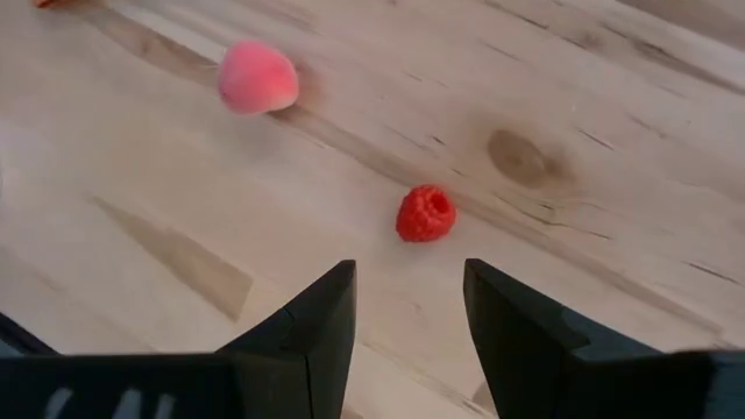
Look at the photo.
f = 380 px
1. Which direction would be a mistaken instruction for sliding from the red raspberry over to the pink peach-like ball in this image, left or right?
right
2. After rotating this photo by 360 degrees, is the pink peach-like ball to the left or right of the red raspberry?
left
